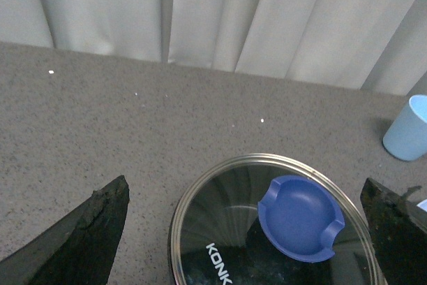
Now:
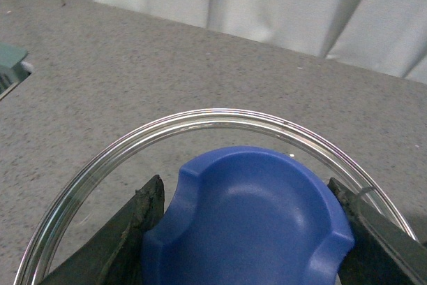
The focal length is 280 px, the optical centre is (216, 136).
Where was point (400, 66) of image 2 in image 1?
[227, 62]
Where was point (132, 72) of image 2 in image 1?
out of view
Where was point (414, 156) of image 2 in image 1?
[229, 134]
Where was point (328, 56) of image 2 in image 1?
[168, 61]
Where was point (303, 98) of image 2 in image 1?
[140, 100]
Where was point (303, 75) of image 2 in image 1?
[143, 80]
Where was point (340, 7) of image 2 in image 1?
[161, 19]
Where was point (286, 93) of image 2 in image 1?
[124, 98]
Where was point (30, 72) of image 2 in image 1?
out of view
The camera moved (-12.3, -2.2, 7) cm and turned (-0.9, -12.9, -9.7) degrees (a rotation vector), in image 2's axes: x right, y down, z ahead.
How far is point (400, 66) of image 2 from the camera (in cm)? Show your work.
Same point in image 1: (227, 62)
Lens distortion: small
With the camera's turn undone = (227, 62) rotated by (0.9, 12.9, 9.7) degrees = (305, 63)
Parallax in x = 305 - 400 = -95 px
Pixels from centre = 305 - 216 = 89 px
Depth = (focal length · move right - pixels from centre · move ahead) / parallax = (280 · (-12.3) - 89 · 7) / (-95) = (-3444 - 623) / (-95) = -4067 / (-95) = 42.8 cm
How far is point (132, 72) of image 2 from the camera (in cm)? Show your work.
Same point in image 1: out of view, so can't triangulate
Depth ≈ 36.4 cm
